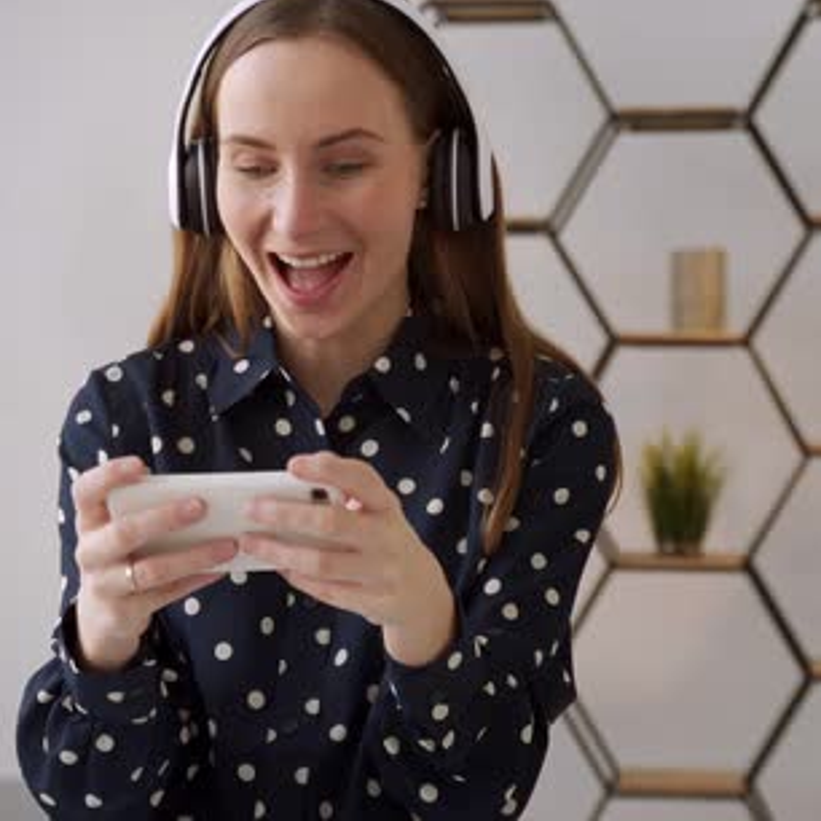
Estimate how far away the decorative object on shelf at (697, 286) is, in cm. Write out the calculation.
Edges: (699, 247), (699, 337)
True size ≈ 11.9 cm
Size in pixels = 337 - 247 = 90 px
Focal length ≈ 2180 px
Depth = focal length * true size / size in pixels = 2180 * 11.9 / 90 = 288.2 cm
